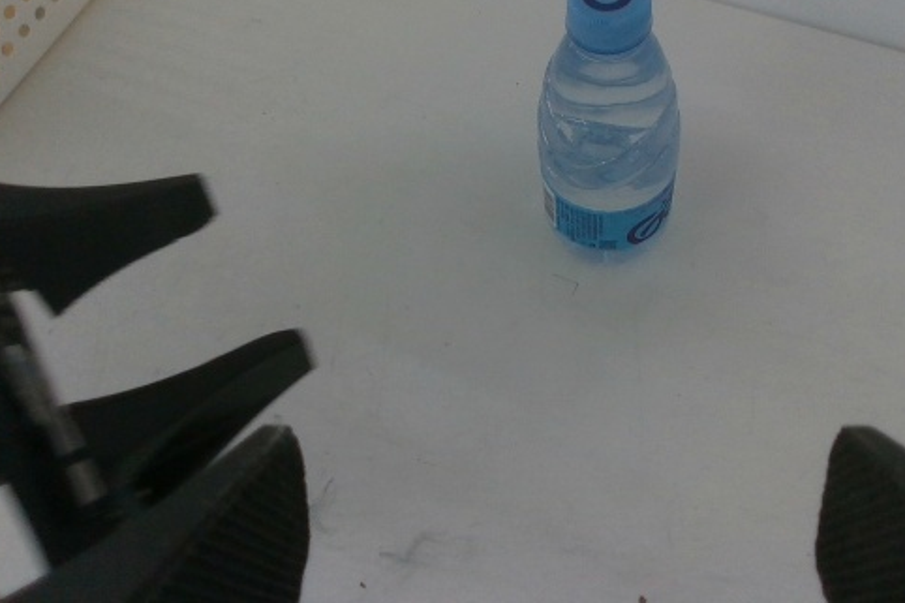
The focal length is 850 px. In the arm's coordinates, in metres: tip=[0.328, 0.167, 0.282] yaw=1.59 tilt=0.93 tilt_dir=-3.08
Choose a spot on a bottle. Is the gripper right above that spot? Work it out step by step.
Bottle: pixel (611, 124)
Going straight down, the gripper lands: below the image
Gap right in the image ≈ 0.025 m
Gap up in the image ≈ 0.207 m
Image right, in the arm's axes = (cos(yaw), sin(yaw)) = (cos(1.59), sin(1.59)) = (-0.019, 1.000)
Image up, in the arm's axes = (-sin(yaw), cos(yaw)) = (-1.000, -0.019)
Move = gap right × image right + gap up × image up = 0.025 × (-0.019, 1.000) + 0.207 × (-1.000, -0.019) = (-0.207, 0.021) m
New position = tip + move = (0.328, 0.167) + (-0.207, 0.021) = (0.121, 0.188) m
Length of the move = √((-0.207)² + 0.021²) = 0.208 m
Lined up (within 0.02 m)? 0.208 ≥ 0.02, so no
